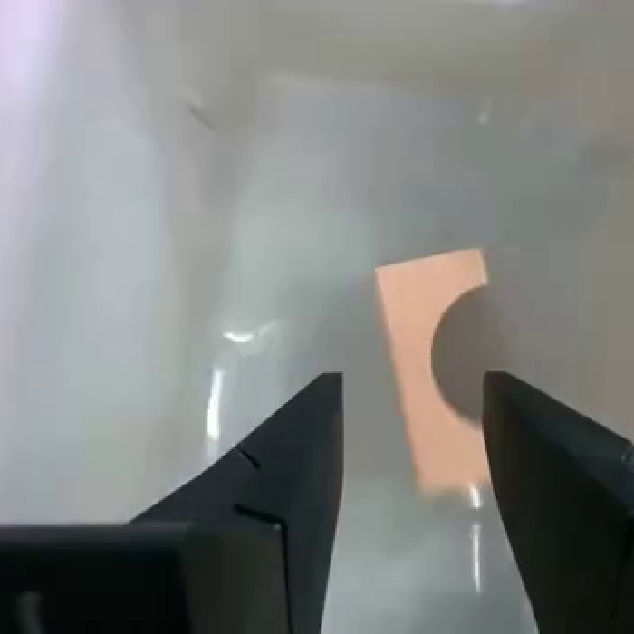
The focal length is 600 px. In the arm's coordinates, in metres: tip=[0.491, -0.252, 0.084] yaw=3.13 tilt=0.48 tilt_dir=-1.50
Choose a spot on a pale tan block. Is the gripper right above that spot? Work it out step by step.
Pale tan block: at (415, 366)
Where the gripper would land: (416, 394)
Gap right in the picture: about 0.000 m
Gap up in the picture: about 0.009 m
Picture right, in the arm's axes = (cos(yaw), sin(yaw)) = (cos(3.13), sin(3.13)) = (-1.000, 0.012)
Picture up, in the arm's axes = (-sin(yaw), cos(yaw)) = (-0.012, -1.000)
Move = gap right * picture right + gap up * picture up = 0.000 * (-1.000, 0.012) + 0.009 * (-0.012, -1.000) = (0.000, -0.009) m
New position = tip + move = (0.491, -0.252) + (0.000, -0.009) = (0.491, -0.261) m
Length of the move = sqrt(0.000^2 + (-0.009)^2) = 0.009 m
Lined up (within 0.02 m)? 0.009 < 0.02, so yes
